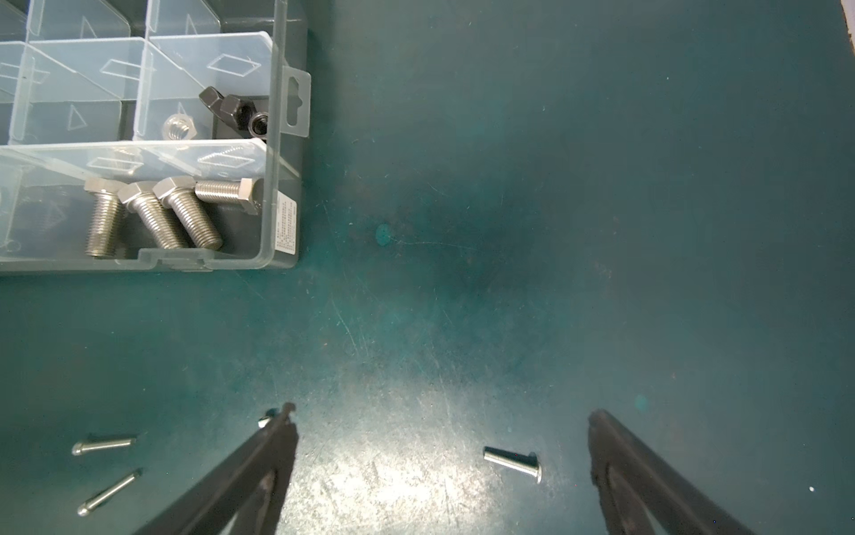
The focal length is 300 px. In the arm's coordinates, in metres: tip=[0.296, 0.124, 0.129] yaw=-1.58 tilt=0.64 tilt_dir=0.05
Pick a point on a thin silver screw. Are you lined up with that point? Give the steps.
Thin silver screw: at (509, 459)
Going straight down, the gripper lands at: (444, 364)
Offset right in the image ~ 0.044 m
Offset up in the image ~ -0.058 m
Image right, in the arm's axes = (cos(yaw), sin(yaw)) = (cos(-1.58), sin(-1.58)) = (-0.009, -1.000)
Image up, in the arm's axes = (-sin(yaw), cos(yaw)) = (1.000, -0.009)
Move = offset right * image right + offset up * image up = 0.044 * (-0.009, -1.000) + (-0.058) * (1.000, -0.009) = (-0.058, -0.043) m
New position = tip + move = (0.296, 0.124) + (-0.058, -0.043) = (0.238, 0.081) m
Distance to move = sqrt((-0.058)**2 + (-0.043)**2) = 0.072 m
Lined up (within 0.02 m)? 0.072 >= 0.02, so no
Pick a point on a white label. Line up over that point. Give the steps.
White label: at (286, 207)
Going straight down, the gripper lands at: (444, 364)
Offset right in the image ~ -0.103 m
Offset up in the image ~ 0.099 m
Image right, in the arm's axes = (cos(yaw), sin(yaw)) = (cos(-1.58), sin(-1.58)) = (-0.009, -1.000)
Image up, in the arm's axes = (-sin(yaw), cos(yaw)) = (1.000, -0.009)
Move = offset right * image right + offset up * image up = -0.103 * (-0.009, -1.000) + 0.099 * (1.000, -0.009) = (0.100, 0.102) m
New position = tip + move = (0.296, 0.124) + (0.100, 0.102) = (0.396, 0.226) m
Distance to move = sqrt(0.100**2 + 0.102**2) = 0.143 m
Lined up before moving (within 0.02 m)? 0.143 >= 0.02, so no
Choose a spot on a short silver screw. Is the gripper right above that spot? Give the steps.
Short silver screw: at (173, 190)
Going straight down, the gripper lands at: (444, 364)
Offset right in the image ~ -0.183 m
Offset up in the image ~ 0.111 m
Image right, in the arm's axes = (cos(yaw), sin(yaw)) = (cos(-1.58), sin(-1.58)) = (-0.009, -1.000)
Image up, in the arm's axes = (-sin(yaw), cos(yaw)) = (1.000, -0.009)
Move = offset right * image right + offset up * image up = -0.183 * (-0.009, -1.000) + 0.111 * (1.000, -0.009) = (0.113, 0.182) m
New position = tip + move = (0.296, 0.124) + (0.113, 0.182) = (0.409, 0.306) m
Distance to move = sqrt(0.113**2 + 0.182**2) = 0.214 m
Lined up (within 0.02 m)? 0.214 >= 0.02, so no
